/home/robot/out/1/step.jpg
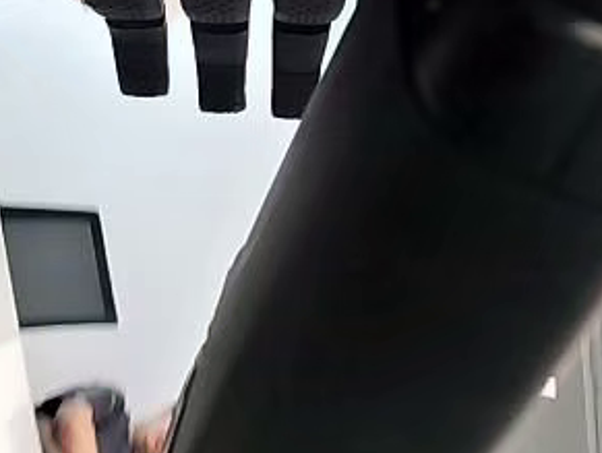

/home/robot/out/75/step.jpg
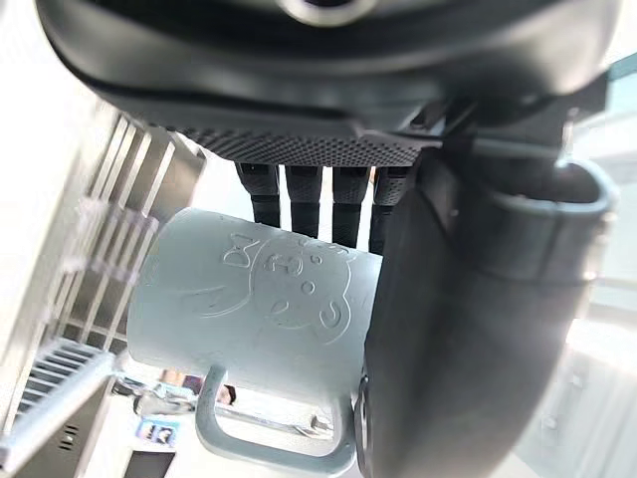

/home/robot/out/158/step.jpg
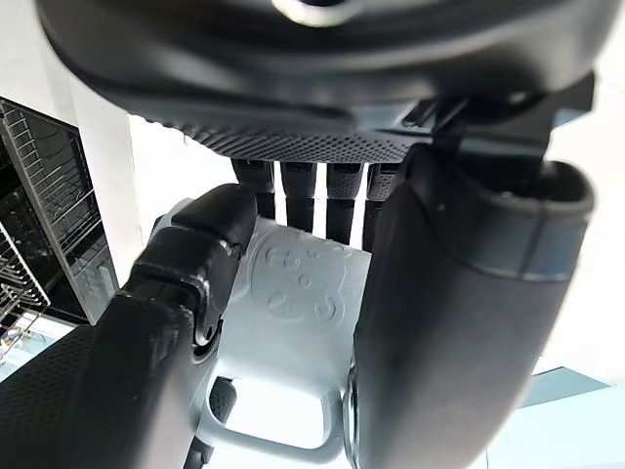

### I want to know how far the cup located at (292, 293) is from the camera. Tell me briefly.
In this image, the depth of the cup located at (292, 293) is roughly 4.1 in.

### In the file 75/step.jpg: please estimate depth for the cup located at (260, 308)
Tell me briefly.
Seen from the camera, the cup located at (260, 308) lies at a depth of 4.2 in.

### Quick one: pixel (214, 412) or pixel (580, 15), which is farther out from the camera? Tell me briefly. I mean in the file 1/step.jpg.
Comparing how far pixel (580, 15) and pixel (214, 412) are from the camera, the farther is pixel (214, 412).

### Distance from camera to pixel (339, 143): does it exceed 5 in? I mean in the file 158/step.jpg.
No.

